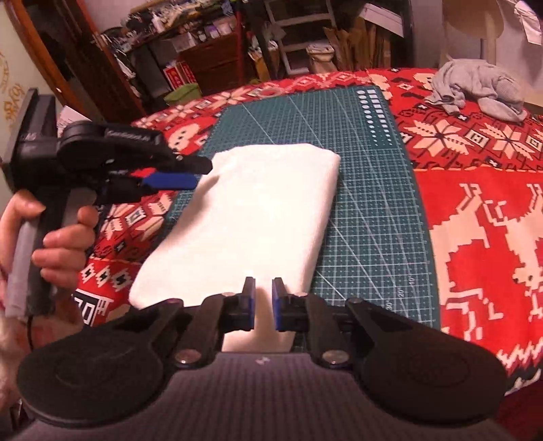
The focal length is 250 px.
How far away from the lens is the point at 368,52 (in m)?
1.223

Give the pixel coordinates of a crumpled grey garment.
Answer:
[475, 90]

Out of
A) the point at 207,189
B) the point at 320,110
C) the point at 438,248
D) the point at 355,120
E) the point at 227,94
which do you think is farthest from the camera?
the point at 227,94

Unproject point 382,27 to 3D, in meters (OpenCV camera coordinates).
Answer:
(0.719, -1.160, 1.038)

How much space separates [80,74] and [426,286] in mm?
3274

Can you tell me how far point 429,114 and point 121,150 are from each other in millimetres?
386

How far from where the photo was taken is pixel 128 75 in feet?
5.213

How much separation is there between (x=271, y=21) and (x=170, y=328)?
1.978 m

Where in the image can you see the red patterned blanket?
(482,210)

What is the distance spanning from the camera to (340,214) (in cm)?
23.9

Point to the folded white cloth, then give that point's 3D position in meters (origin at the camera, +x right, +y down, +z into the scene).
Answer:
(244, 217), at (-0.015, -0.004, 0.220)

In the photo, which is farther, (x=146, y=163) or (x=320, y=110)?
(x=320, y=110)

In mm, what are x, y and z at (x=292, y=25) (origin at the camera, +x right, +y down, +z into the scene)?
(215, -1412, 1404)

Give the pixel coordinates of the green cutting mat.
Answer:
[373, 210]

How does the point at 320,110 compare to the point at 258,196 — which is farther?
the point at 320,110

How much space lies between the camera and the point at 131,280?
272mm

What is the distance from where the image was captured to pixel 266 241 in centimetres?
20.0

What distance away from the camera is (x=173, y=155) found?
0.202 meters

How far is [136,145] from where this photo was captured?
170 mm

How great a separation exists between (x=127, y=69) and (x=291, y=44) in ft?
4.307

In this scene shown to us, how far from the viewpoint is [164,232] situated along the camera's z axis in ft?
0.989
